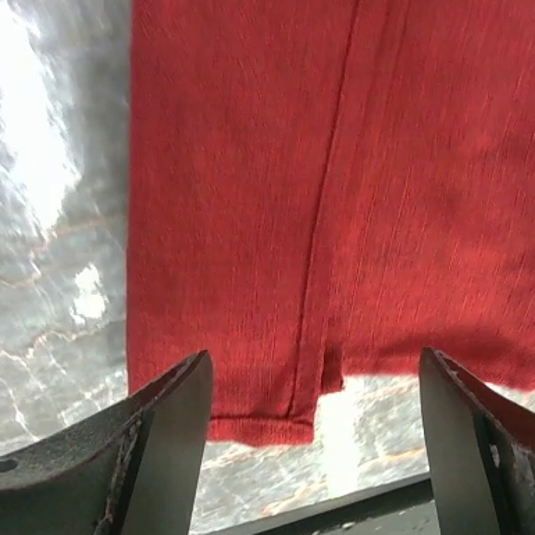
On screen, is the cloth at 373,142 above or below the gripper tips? Above
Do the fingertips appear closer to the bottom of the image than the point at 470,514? No
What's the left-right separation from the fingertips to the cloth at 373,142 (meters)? Right 0.019 m
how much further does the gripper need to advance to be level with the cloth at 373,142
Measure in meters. 0.074 m
